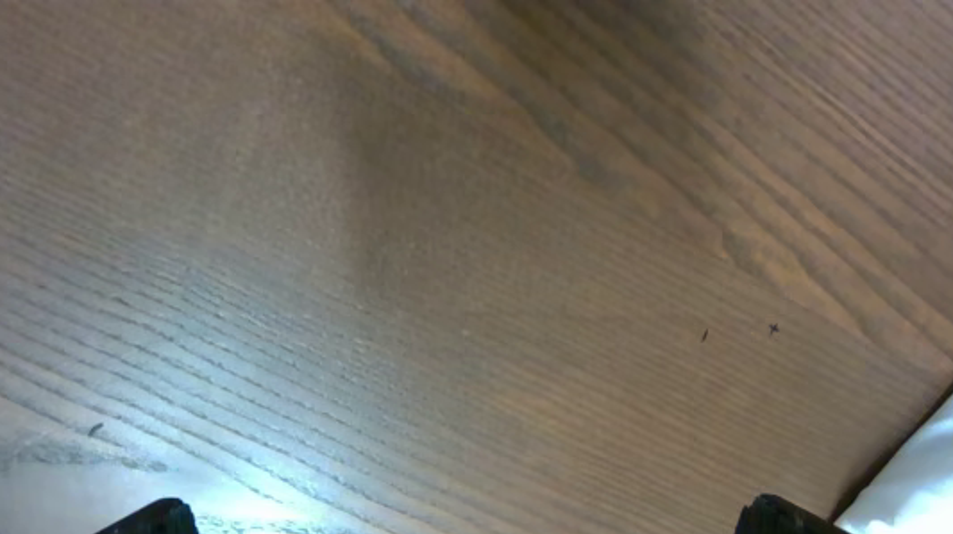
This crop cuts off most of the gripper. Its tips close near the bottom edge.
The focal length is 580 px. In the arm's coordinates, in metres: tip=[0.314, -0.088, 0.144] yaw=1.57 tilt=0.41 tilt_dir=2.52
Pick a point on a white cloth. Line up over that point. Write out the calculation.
White cloth: pixel (943, 511)
Going straight down, the gripper lands at: (377, 356)
Offset right in the picture: about 0.270 m
Offset up in the picture: about -0.080 m
Picture right, in the arm's axes = (cos(yaw), sin(yaw)) = (cos(1.57), sin(1.57)) = (0.001, 1.000)
Picture up, in the arm's axes = (-sin(yaw), cos(yaw)) = (-1.000, 0.001)
Move = offset right * picture right + offset up * picture up = 0.270 * (0.001, 1.000) + (-0.080) * (-1.000, 0.001) = (0.080, 0.270) m
Target = tip + move = (0.314, -0.088) + (0.080, 0.270) = (0.394, 0.182) m
Distance to move = sqrt(0.080^2 + 0.270^2) = 0.282 m
Lined up already (within 0.02 m)? 0.282 >= 0.02, so no
